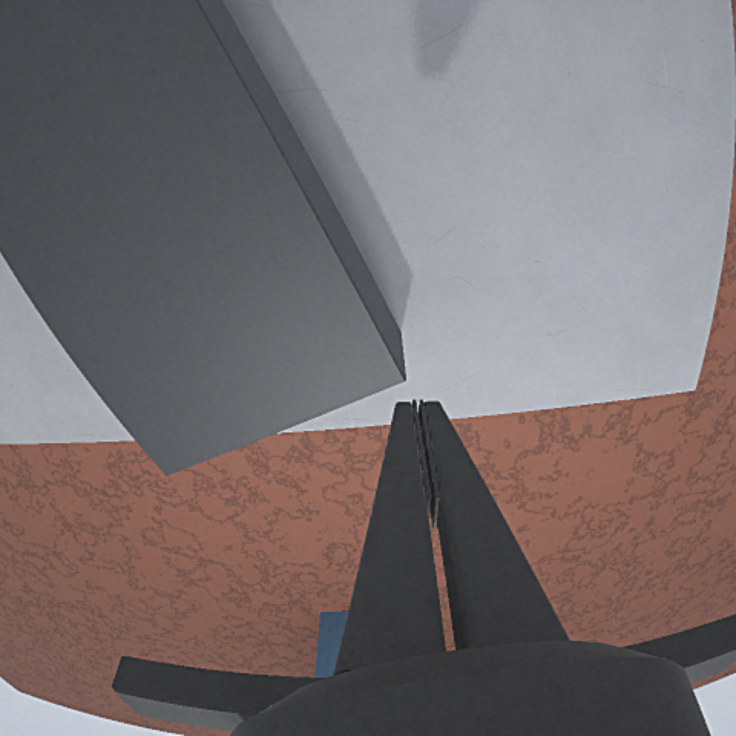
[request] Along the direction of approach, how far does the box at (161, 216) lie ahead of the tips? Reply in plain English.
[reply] Approximately 0.075 metres.
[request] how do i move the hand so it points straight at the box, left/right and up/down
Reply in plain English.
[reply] 0.088 metres left and 0.036 metres up in the gripper frame.
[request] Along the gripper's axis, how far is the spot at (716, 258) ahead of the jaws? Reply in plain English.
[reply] I'd say 0.120 metres.
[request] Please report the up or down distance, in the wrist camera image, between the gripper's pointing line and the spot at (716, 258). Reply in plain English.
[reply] 0.015 metres up.
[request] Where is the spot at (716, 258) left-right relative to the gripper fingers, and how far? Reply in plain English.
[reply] 0.182 metres right to line up with the spot at (716, 258).
